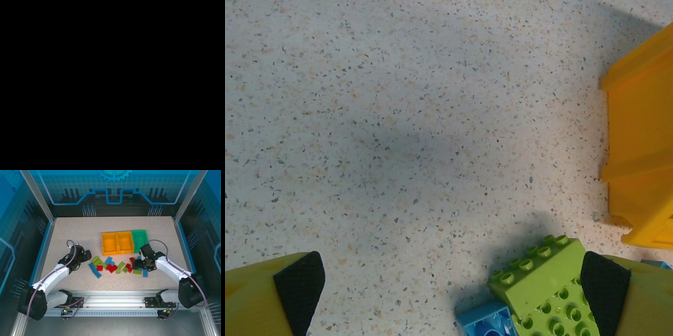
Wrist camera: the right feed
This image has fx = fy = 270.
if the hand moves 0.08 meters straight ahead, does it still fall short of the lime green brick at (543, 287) No
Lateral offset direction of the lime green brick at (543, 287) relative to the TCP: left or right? Right, that's it.
